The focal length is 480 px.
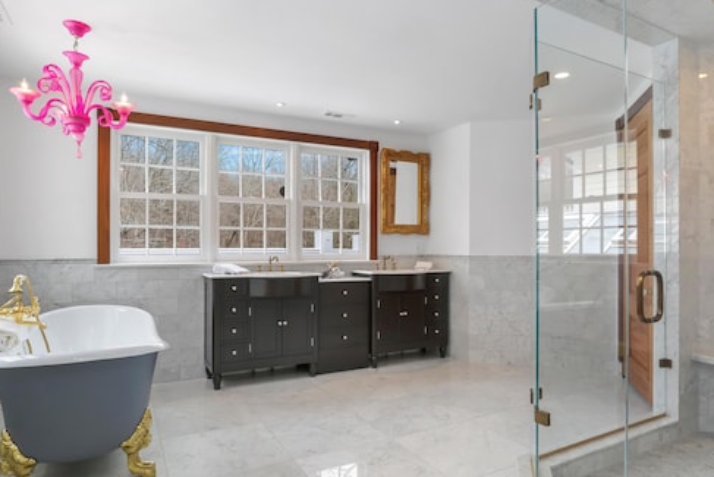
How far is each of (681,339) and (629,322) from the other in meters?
0.45

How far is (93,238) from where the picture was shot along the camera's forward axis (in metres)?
4.21

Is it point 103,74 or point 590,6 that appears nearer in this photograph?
point 590,6

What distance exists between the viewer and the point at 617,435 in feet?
7.53

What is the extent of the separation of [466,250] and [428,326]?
924 millimetres

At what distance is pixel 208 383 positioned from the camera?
4.31 meters

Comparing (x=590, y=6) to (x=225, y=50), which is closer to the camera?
(x=590, y=6)

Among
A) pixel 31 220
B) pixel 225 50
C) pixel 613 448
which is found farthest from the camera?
pixel 31 220

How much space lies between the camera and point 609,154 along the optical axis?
9.16 feet

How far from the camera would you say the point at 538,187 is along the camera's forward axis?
2639mm

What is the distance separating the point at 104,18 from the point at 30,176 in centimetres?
182

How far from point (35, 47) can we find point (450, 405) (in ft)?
12.7

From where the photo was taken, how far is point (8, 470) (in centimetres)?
230

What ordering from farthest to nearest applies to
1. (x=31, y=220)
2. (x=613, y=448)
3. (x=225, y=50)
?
(x=31, y=220) → (x=225, y=50) → (x=613, y=448)

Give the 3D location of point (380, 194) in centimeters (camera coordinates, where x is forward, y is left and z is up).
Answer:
(548, -28, 50)

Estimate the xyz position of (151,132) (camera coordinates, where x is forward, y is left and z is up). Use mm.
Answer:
(4516, 1878, 966)

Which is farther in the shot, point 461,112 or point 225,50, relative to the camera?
point 461,112

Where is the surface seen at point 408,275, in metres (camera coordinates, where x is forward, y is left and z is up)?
(5.00, -0.55, -0.39)

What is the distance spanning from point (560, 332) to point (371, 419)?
1469 millimetres

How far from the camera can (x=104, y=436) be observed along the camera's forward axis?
2361mm

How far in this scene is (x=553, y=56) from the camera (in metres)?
2.49

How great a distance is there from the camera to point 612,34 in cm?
254

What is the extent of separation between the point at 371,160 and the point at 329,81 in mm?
1619
